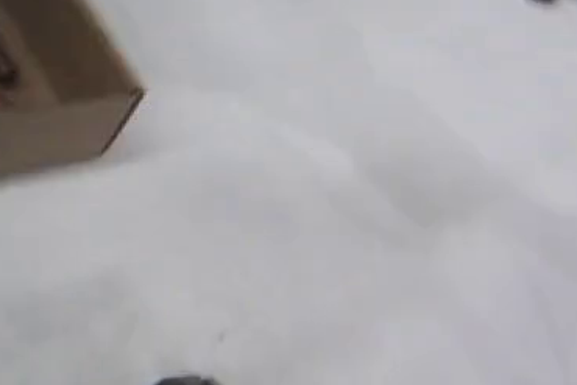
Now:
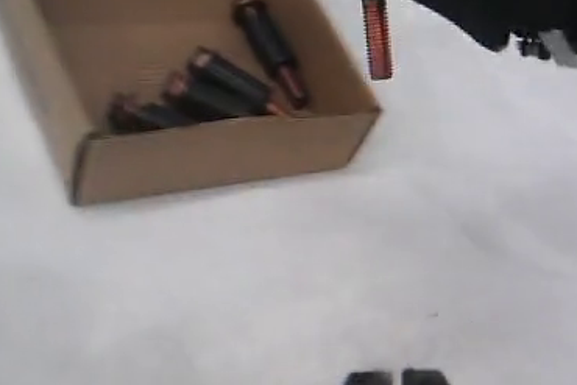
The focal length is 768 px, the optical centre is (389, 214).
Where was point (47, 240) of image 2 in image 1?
out of view
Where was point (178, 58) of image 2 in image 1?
out of view
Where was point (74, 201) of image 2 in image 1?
out of view
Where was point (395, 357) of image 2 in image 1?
out of view
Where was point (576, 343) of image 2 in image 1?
out of view
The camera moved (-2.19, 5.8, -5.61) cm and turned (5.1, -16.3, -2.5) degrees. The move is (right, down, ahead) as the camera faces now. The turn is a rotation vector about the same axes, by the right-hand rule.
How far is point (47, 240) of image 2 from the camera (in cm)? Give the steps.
In image 1: out of view, so can't triangulate
Estimated depth ≈ 32.8 cm
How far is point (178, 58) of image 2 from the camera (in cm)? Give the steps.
In image 1: out of view, so can't triangulate
Estimated depth ≈ 43.0 cm
